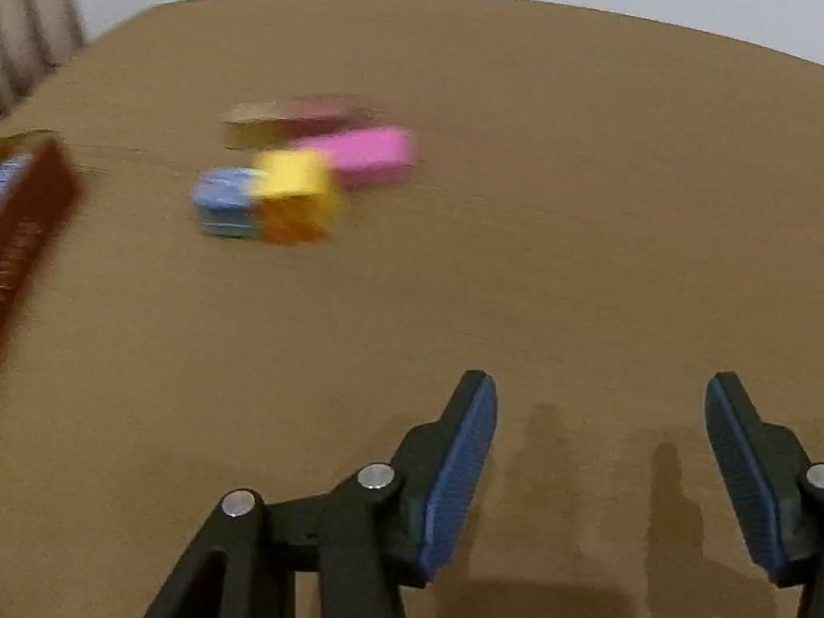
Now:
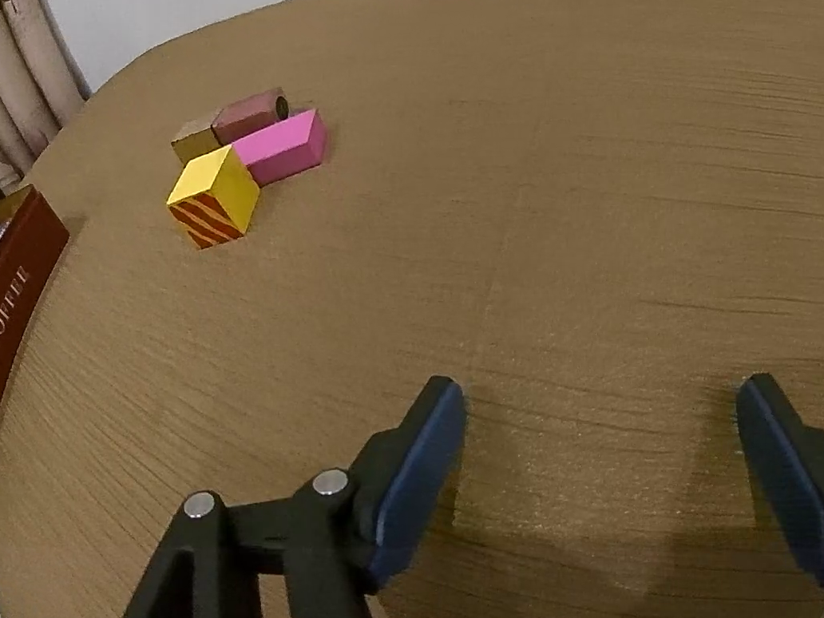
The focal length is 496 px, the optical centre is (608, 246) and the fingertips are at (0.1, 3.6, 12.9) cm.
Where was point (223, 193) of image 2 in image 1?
[313, 196]
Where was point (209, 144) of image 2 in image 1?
[279, 134]
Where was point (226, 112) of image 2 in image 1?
[298, 105]
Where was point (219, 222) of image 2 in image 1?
[297, 223]
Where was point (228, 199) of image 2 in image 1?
[317, 203]
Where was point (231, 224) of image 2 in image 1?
[310, 227]
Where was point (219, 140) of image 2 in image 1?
[292, 132]
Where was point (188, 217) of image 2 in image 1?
[264, 213]
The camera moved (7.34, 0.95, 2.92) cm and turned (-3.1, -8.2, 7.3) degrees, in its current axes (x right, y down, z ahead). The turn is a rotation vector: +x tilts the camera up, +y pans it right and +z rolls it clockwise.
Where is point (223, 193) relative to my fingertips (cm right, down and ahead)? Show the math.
In image 1: (313, 196)
Lens distortion: too large to triangulate
Estimated depth ≈ 16.8 cm
Right of the camera ≈ -16.9 cm
Down from the camera ≈ -2.3 cm
From the fingertips = (right, down, depth) − fingertips = (-16.9, -2.3, 16.8) − (0.1, 3.6, 12.9) = (-17.0, -5.9, 3.9) cm
Would closing now pinch that exact spot? no
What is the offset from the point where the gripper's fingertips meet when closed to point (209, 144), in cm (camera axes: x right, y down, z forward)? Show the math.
In image 1: (279, 134)
Lens distortion: too large to triangulate
Estimated depth ≈ 20.1 cm
Right of the camera ≈ -21.8 cm
Down from the camera ≈ -5.6 cm
From the fingertips = (right, down, depth) − fingertips = (-21.8, -5.6, 20.1) − (0.1, 3.6, 12.9) = (-21.9, -9.2, 7.2) cm
Would closing now pinch that exact spot? no
